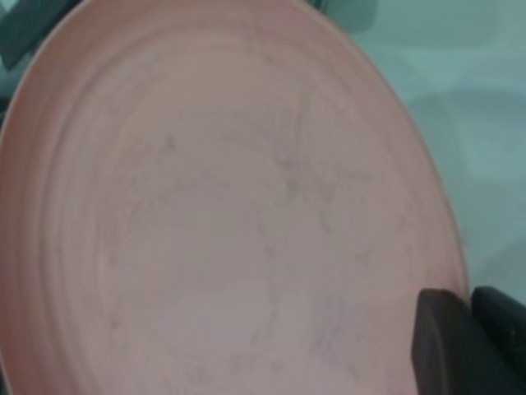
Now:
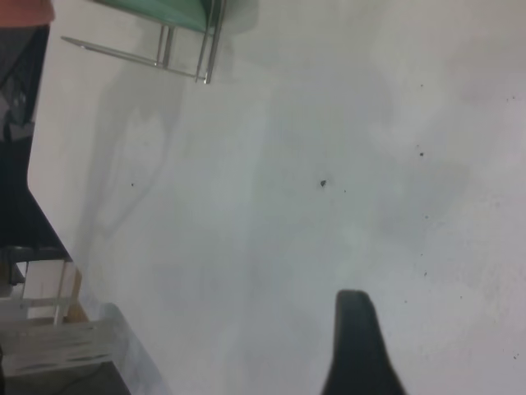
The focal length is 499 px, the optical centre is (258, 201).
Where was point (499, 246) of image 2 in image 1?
out of view
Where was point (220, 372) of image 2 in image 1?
out of view
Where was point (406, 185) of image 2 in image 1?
out of view
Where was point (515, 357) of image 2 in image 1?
out of view
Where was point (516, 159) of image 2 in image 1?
out of view
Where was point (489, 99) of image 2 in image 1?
out of view
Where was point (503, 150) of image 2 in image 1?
out of view
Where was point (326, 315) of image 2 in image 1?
out of view
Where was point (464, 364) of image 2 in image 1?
out of view
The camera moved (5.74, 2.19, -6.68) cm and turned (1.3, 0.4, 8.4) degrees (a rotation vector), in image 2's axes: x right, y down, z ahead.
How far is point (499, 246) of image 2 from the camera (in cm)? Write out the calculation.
Same point in image 1: out of view, so can't triangulate
Depth ≈ 22.7 cm
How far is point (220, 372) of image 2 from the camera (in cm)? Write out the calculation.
Same point in image 1: out of view, so can't triangulate
Depth ≈ 39.1 cm
